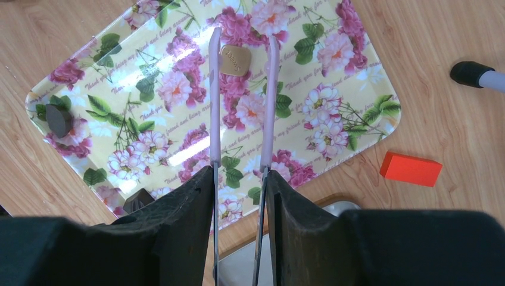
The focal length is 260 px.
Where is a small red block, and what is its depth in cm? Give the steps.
Location: (411, 169)
Opposite edges: (382, 163), (438, 175)
Apparent size = sqrt((438 - 382)^2 + (175 - 163)^2) = 57 px
Physical size ≈ 5.3 cm
Depth = focal length * physical size / apparent size = 260 * 5.3 / 57 = 24.2 cm
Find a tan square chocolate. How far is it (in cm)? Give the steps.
Location: (236, 59)
Opposite edges: (231, 76), (236, 46)
Apparent size = sqrt((236 - 231)^2 + (76 - 46)^2) = 30 px
Physical size ≈ 2.6 cm
Depth = focal length * physical size / apparent size = 260 * 2.6 / 30 = 22.5 cm
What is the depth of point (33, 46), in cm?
23.7
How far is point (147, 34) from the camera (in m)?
0.227
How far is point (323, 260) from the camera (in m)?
0.047
